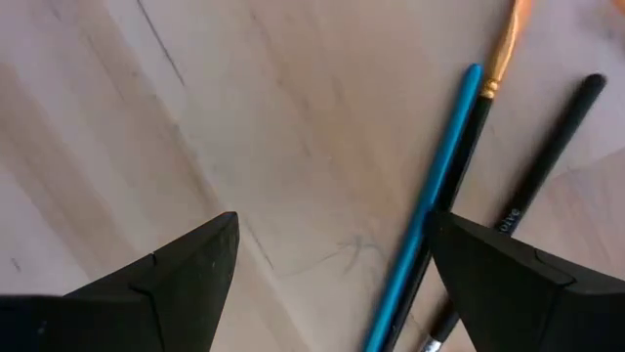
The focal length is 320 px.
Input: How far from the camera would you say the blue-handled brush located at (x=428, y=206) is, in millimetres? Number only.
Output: 111
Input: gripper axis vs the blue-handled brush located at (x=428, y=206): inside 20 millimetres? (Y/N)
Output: N
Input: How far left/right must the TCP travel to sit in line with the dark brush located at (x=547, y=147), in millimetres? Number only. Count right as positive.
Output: +67
